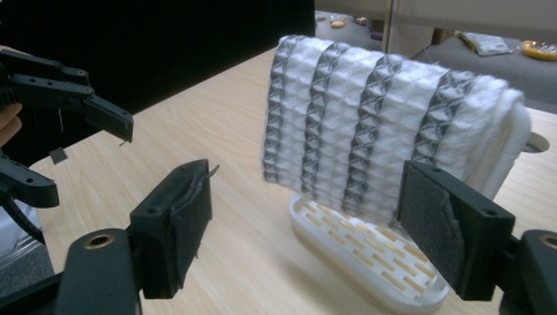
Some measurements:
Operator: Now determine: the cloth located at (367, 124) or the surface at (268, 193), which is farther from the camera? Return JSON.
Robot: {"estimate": "surface at (268, 193)"}
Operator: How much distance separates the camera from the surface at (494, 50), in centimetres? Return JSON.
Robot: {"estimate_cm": 174.6}
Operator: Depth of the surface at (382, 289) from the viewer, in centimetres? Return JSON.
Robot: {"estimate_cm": 22.9}
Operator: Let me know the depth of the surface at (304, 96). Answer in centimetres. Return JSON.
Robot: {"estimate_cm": 18.8}
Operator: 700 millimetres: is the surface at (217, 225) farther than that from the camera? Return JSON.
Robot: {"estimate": false}
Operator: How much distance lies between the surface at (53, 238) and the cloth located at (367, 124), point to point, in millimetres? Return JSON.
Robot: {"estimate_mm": 392}
